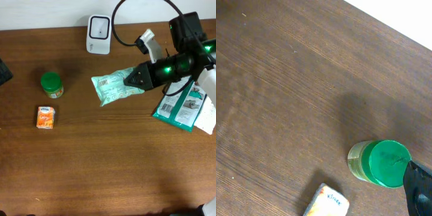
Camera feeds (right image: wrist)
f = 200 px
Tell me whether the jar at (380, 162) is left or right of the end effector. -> right
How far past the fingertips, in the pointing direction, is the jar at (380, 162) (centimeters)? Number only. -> 14.0
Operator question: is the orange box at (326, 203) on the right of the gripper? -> yes
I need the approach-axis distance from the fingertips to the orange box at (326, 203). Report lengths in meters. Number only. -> 0.137
